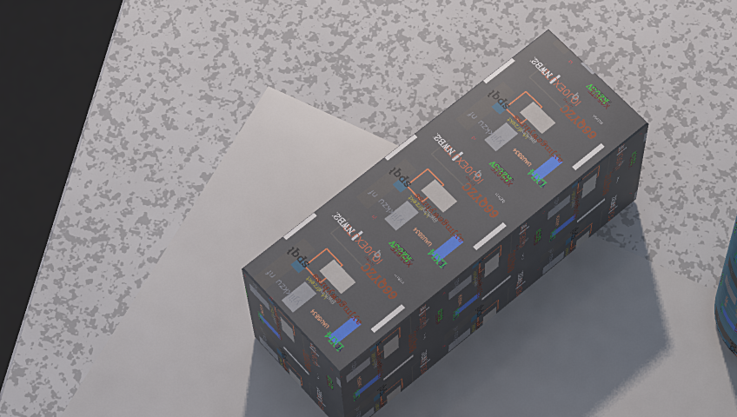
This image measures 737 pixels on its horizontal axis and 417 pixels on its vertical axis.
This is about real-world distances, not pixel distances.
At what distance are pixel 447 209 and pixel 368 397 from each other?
0.097 meters

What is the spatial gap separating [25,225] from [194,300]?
2.560 feet

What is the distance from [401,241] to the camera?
1.048 metres

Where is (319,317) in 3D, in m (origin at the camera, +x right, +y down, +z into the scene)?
(-0.022, 0.049, 1.032)

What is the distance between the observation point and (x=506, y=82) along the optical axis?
108.3 cm

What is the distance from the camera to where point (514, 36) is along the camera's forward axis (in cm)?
118.9

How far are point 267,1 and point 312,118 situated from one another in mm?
76

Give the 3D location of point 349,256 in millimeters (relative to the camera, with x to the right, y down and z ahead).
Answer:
(-9, 22, 1045)

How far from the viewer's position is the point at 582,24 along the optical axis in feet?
3.908

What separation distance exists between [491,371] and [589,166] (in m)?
0.116

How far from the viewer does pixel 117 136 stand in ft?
3.839

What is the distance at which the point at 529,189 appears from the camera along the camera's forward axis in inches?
41.62

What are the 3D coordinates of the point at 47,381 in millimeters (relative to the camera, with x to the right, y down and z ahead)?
(-157, 85, 1111)

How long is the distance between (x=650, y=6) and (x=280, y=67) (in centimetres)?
19.7

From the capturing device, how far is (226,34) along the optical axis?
1195 mm

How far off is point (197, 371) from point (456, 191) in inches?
6.32

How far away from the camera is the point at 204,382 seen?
1.107 m

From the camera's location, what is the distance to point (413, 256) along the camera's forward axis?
1.044m
